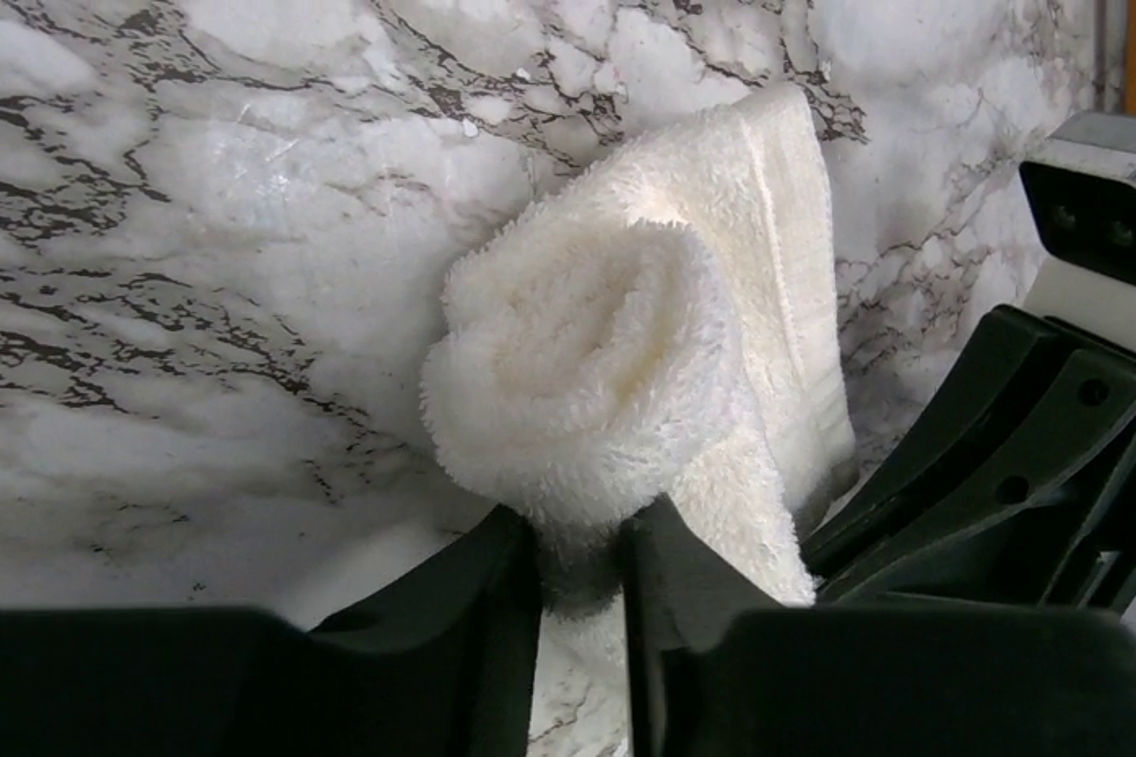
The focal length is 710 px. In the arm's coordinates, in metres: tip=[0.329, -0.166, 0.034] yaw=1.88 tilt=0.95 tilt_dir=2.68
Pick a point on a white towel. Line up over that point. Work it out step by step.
White towel: pixel (634, 369)
Going straight down, the gripper lands at: (514, 458)
Gap right in the image ≈ -0.005 m, ignoring height (the point only appears right of the landing spot because of the viewpoint)
Gap up in the image ≈ 0.029 m
Image right, in the arm's axes = (cos(yaw), sin(yaw)) = (cos(1.88), sin(1.88)) = (-0.304, 0.953)
Image up, in the arm's axes = (-sin(yaw), cos(yaw)) = (-0.953, -0.304)
Move = gap right × image right + gap up × image up = -0.005 × (-0.304, 0.953) + 0.029 × (-0.953, -0.304) = (-0.026, -0.014) m
Target = tip + move = (0.329, -0.166) + (-0.026, -0.014) = (0.303, -0.180) m
Distance to move = √((-0.026)² + (-0.014)²) = 0.030 m
Lined up already (within 0.02 m)? 0.030 ≥ 0.02, so no
